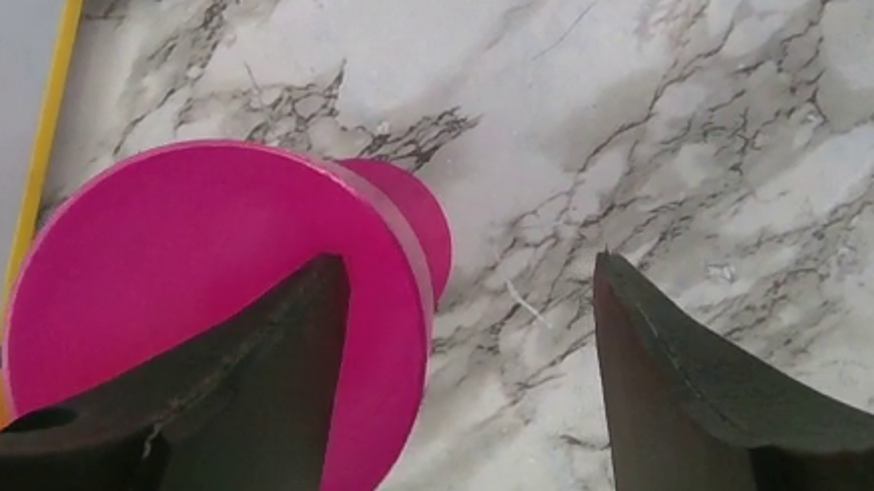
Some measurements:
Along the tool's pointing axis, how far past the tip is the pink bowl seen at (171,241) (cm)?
1.0 cm

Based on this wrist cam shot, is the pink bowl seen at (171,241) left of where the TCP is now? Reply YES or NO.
YES

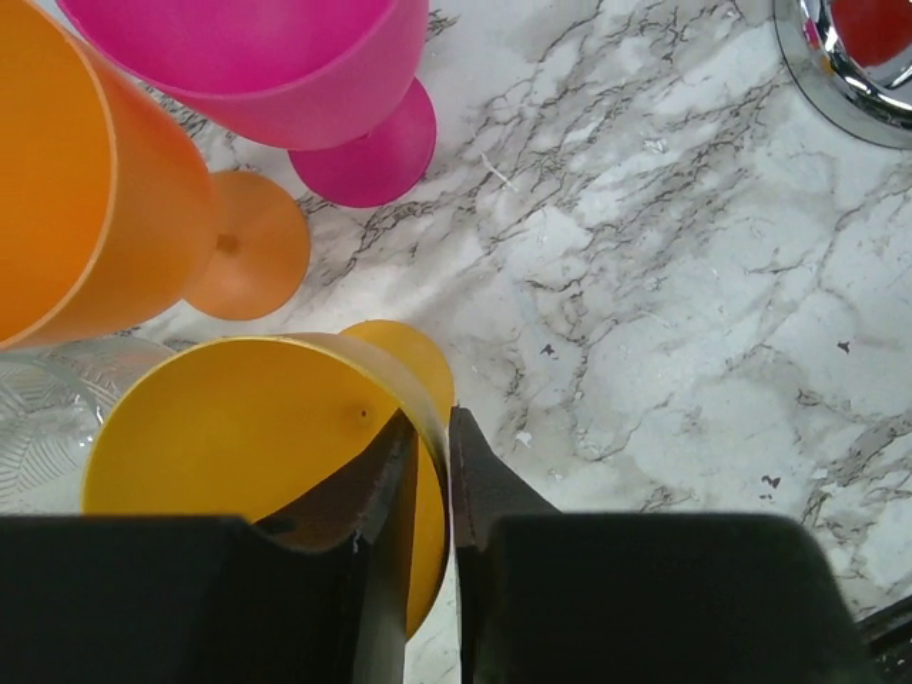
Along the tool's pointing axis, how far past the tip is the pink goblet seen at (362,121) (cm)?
7.6 cm

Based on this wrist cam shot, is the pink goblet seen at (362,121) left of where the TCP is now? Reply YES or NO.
YES

